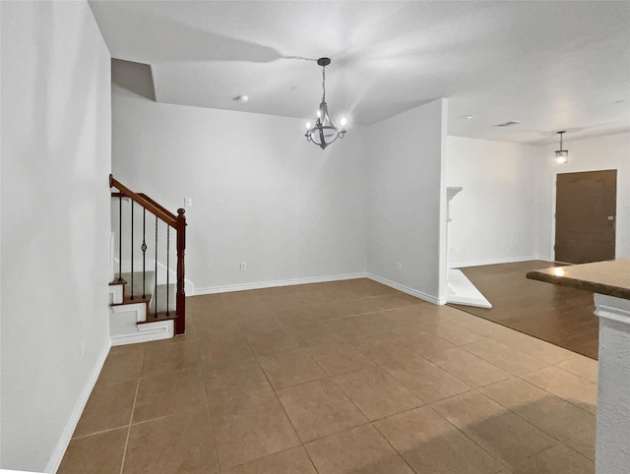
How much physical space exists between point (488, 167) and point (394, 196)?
3.20m

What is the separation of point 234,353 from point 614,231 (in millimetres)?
7352

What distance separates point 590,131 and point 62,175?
7908mm

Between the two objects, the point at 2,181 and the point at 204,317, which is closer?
the point at 2,181

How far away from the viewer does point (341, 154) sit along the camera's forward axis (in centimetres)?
544

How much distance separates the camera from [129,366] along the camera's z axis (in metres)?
2.57

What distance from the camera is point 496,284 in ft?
17.2

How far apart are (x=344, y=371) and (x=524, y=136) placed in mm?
6320

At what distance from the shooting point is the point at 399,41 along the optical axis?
106 inches

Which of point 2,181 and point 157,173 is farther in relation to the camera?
point 157,173

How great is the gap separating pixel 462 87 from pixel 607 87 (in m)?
1.72

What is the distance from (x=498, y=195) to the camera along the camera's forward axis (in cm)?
695

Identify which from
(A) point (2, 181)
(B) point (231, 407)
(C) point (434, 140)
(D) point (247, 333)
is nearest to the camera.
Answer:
(A) point (2, 181)

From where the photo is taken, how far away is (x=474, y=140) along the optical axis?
6.64 meters

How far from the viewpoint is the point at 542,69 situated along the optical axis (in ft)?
10.7

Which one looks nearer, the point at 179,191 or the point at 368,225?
the point at 179,191

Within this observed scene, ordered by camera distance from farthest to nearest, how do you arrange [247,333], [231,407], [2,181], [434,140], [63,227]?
[434,140]
[247,333]
[231,407]
[63,227]
[2,181]

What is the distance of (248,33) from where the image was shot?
257cm

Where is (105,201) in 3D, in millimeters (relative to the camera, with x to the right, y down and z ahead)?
(-1823, -313, 2760)

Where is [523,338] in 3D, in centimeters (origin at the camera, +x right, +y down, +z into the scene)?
(206, 101, 313)

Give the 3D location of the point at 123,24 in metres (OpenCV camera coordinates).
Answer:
(-1.47, -1.64, 2.44)

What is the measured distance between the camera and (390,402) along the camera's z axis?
2.11m

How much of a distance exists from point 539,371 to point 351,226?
3.54 meters
